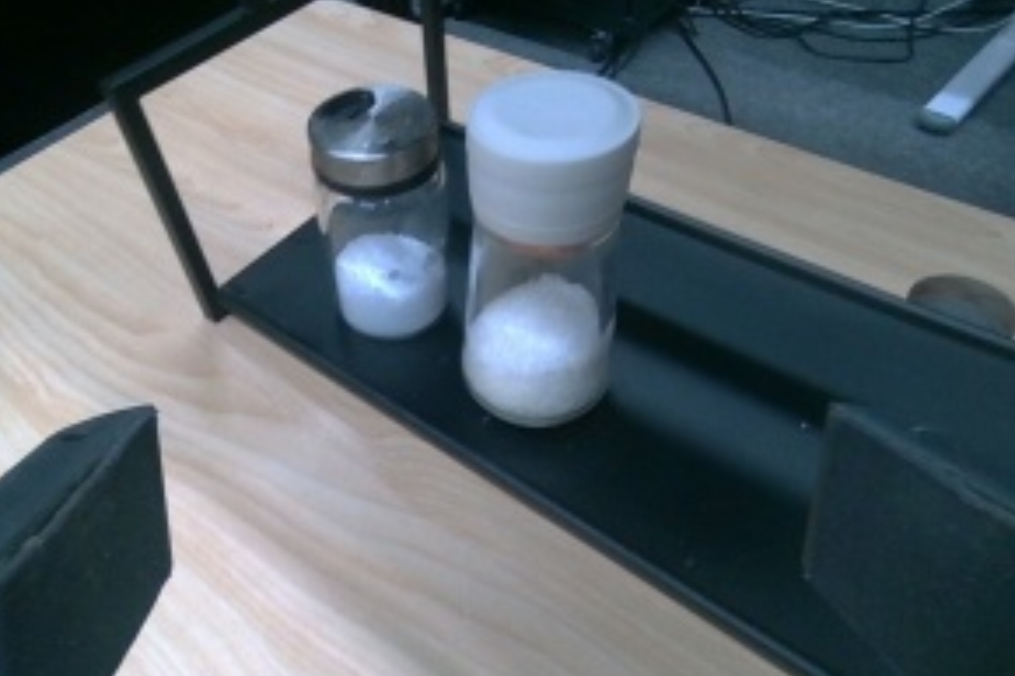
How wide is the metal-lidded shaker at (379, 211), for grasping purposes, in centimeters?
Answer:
The metal-lidded shaker at (379, 211): about 5.6 centimeters.
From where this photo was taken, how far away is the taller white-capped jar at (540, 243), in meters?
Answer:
Estimated at 0.255 meters.
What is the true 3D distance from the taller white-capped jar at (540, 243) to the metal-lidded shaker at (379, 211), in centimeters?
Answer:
Just about 8.4 centimeters.
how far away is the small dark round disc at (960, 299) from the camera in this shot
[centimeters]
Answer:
It's about 37.8 centimeters away.
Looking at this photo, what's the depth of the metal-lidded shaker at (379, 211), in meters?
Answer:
Approximately 0.313 meters.
